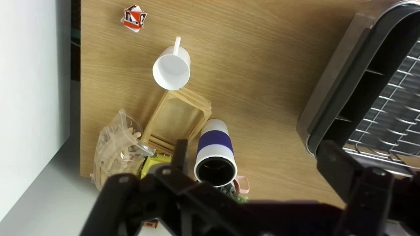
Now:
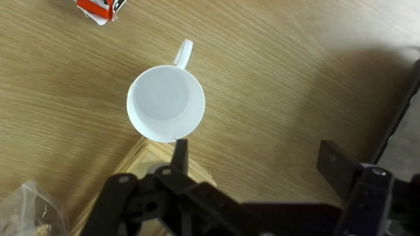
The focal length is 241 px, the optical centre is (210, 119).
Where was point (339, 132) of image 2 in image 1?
[297, 71]
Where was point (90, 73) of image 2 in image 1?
[137, 54]
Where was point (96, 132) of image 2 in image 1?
[146, 84]
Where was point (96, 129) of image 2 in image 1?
[146, 82]
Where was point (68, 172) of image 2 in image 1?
[138, 104]
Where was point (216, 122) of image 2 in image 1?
[209, 73]
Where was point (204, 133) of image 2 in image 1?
[203, 79]
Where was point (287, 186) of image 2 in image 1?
[262, 107]
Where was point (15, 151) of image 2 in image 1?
[113, 96]
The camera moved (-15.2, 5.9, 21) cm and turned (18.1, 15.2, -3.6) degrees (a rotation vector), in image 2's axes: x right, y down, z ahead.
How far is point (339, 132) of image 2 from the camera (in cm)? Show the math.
Same point in image 1: (297, 71)
Lens distortion: small
Corrected for the turn = (297, 71) rotated by (-18.1, -15.2, 3.6) degrees = (229, 152)
Disparity in x = 229 - 339 = -110 px
Pixels from centre = 229 - 210 = 19 px
Depth = (focal length · move right - pixels from centre · move ahead) / disparity = (241 · (-15.2) - 19 · 21) / (-110) = (-3663.2 - 399) / (-110) = -4062.2 / (-110) = 36.9 cm
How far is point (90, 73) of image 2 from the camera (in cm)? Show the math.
Same point in image 1: (137, 54)
Lens distortion: small
Corrected for the turn = (137, 54) rotated by (-18.1, -15.2, 3.6) degrees = (66, 122)
Disparity in y = 122 - 73 = 49 px
Pixels from centre = 122 - 119 = 3 px
Depth = (focal length · move down - pixels from centre · move ahead) / disparity = (241 · 5.9 - 3 · 21) / 49 = (1421.9 - 63) / 49 = 1358.9 / 49 = 27.7 cm
